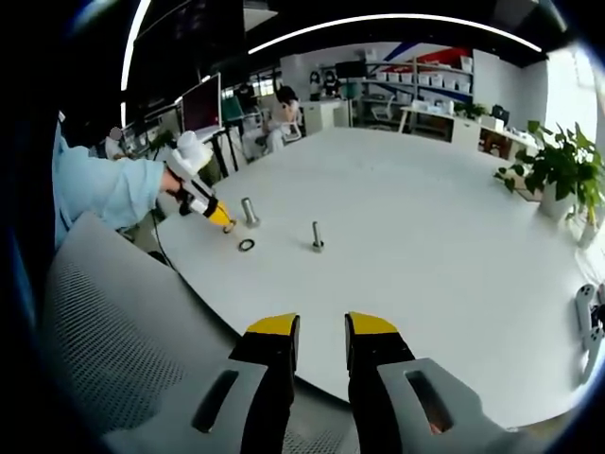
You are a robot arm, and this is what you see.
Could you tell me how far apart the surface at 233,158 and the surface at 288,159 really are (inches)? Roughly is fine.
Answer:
~65 inches
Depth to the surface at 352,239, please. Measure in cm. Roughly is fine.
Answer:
That's 37 centimeters.
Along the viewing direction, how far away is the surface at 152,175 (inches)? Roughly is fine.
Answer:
Roughly 10 inches from the viewpoint.
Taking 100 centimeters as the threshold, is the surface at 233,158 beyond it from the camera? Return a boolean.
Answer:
True
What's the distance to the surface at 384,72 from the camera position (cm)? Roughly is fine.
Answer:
Its depth is about 395 centimeters.
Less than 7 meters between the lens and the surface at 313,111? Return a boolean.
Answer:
True
